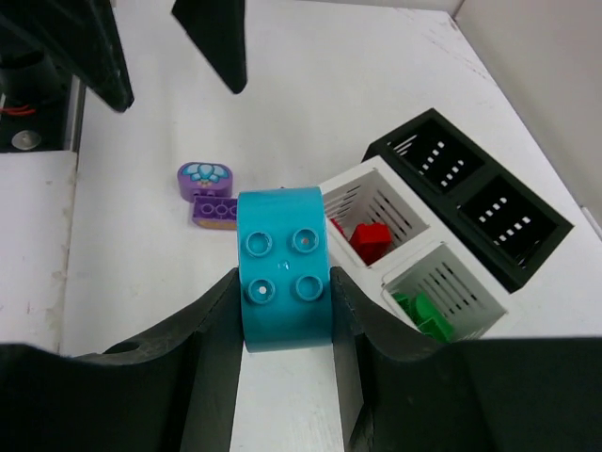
Let me know the depth of the spot at (451,158). Report lengths in inches.

16.3

From where this photo was taken, how far away is the spot at (138,152) (inches)?

18.5

How far does the spot at (133,361) lie from the point of view of this shot (inches)?

2.4

Give an estimate of the distance between the spot at (451,158) and the spot at (51,394). Report lengths in inches.

17.0

